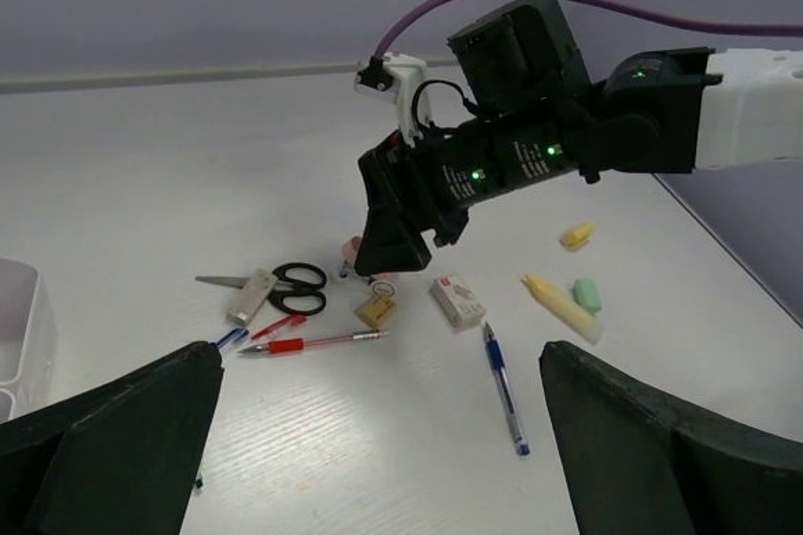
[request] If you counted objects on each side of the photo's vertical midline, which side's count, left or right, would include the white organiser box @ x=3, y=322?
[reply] left
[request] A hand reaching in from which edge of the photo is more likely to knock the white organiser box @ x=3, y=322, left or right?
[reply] left
